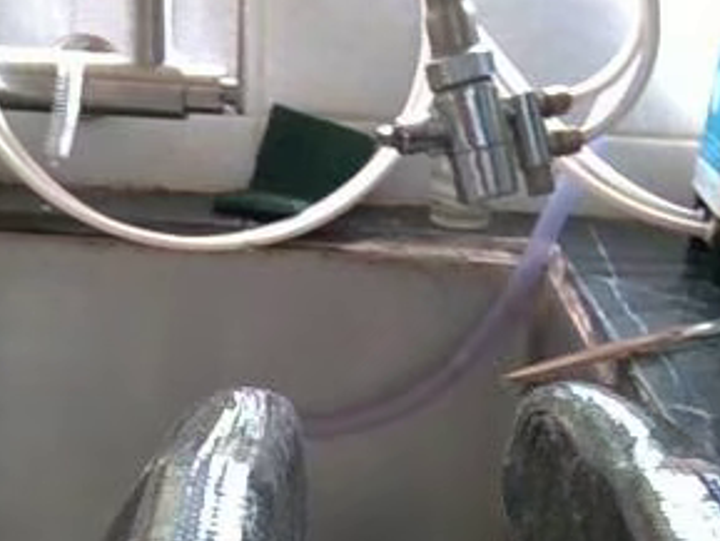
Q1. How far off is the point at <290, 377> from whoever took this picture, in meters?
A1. 0.53 m

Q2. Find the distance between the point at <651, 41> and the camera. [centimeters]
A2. 39 cm

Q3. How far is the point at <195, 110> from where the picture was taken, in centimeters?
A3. 51 cm

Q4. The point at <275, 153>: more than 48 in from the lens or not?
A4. no

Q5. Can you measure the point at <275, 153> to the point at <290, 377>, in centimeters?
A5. 12 cm

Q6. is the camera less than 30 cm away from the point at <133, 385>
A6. no

